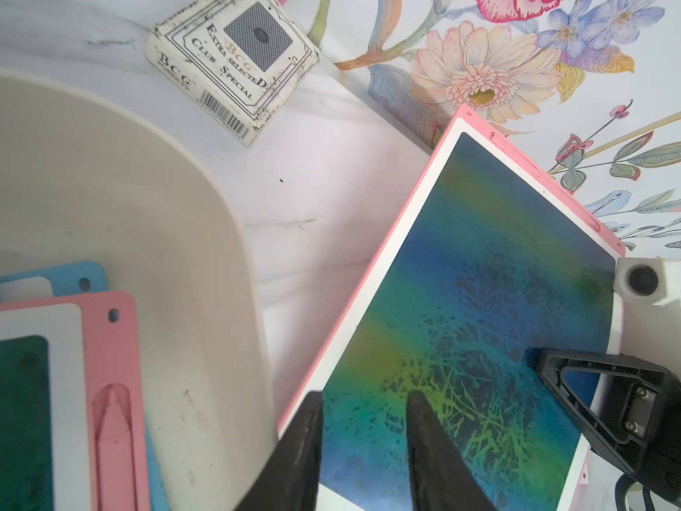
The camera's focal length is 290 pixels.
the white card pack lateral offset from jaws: Left 7.7 cm
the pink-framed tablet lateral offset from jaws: Right 6.9 cm
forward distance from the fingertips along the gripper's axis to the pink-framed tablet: 9.0 cm
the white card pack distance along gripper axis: 13.2 cm
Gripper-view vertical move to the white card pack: Up
